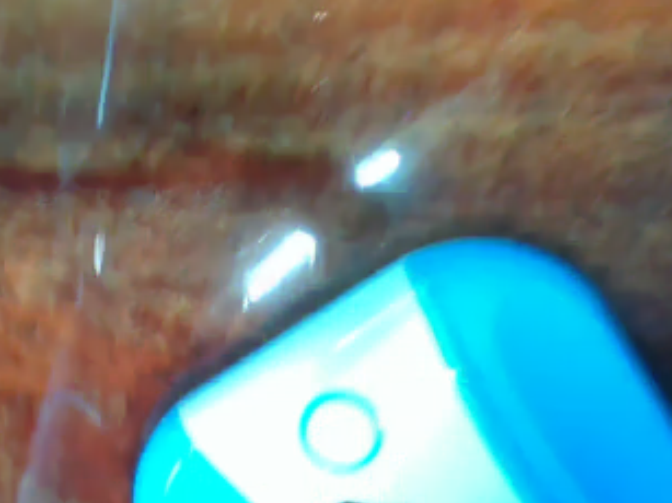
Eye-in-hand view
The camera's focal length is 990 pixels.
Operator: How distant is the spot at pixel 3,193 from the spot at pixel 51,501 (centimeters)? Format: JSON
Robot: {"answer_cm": 11.4}
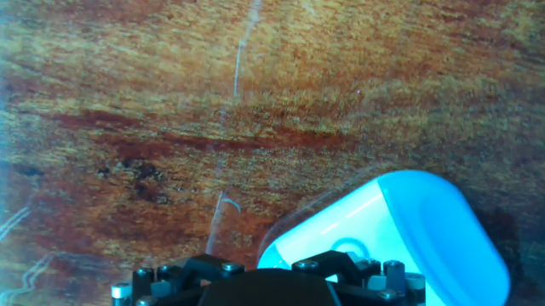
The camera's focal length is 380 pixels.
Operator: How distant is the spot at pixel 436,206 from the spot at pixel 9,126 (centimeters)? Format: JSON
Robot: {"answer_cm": 30.5}
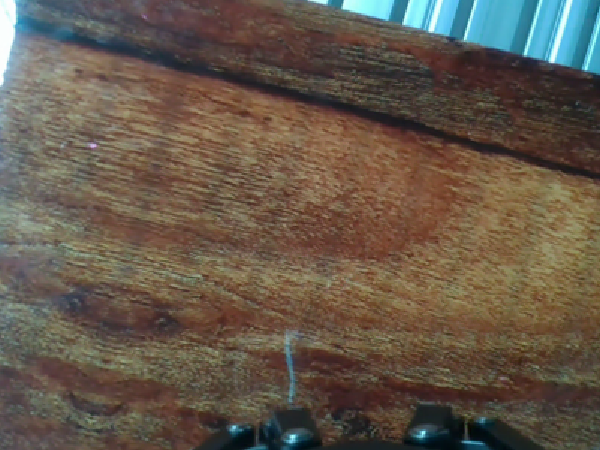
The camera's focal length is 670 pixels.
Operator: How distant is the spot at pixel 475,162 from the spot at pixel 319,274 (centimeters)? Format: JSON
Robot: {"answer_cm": 12.1}
